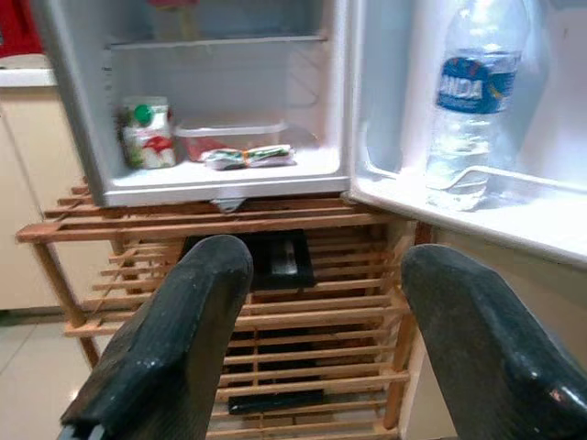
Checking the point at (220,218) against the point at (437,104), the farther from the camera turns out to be the point at (220,218).
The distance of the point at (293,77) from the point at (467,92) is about 444 mm.
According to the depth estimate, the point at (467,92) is 314 mm from the camera.
